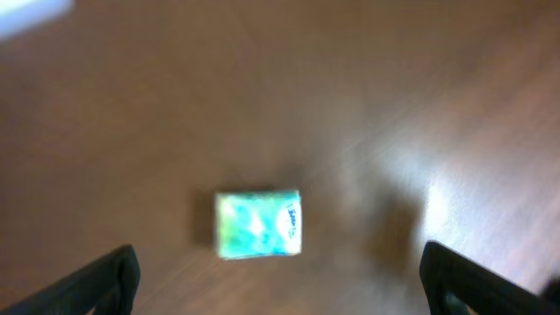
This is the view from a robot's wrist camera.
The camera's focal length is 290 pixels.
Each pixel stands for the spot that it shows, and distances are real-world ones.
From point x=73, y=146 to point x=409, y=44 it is 34.9 cm.
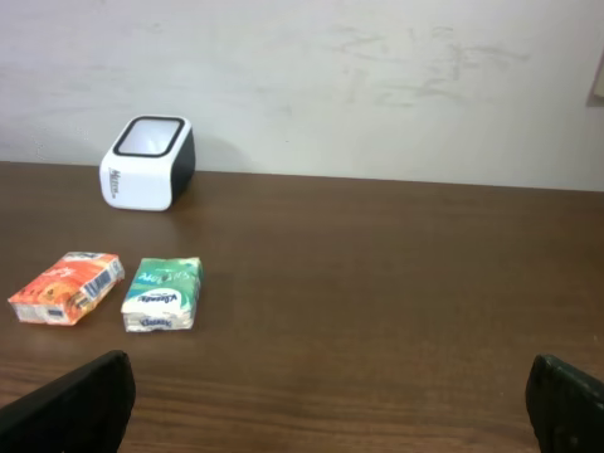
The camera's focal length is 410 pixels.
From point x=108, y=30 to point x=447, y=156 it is 50.6 cm.
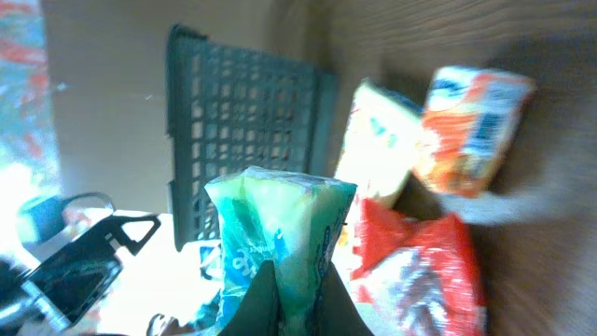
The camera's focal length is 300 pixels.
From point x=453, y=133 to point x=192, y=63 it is 41.0 cm.
